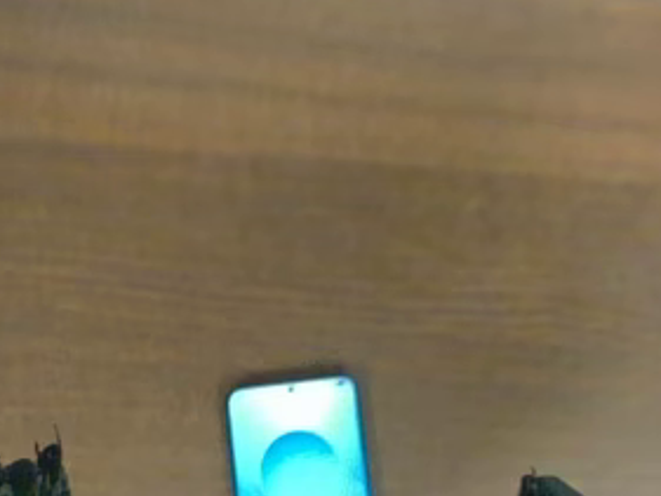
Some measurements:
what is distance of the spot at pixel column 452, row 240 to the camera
Around 46.9 centimeters.
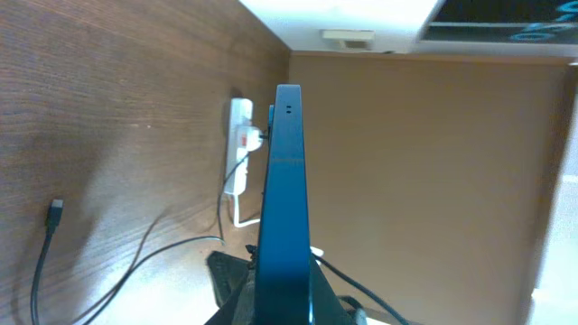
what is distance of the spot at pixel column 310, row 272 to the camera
Around 7.3 centimeters.
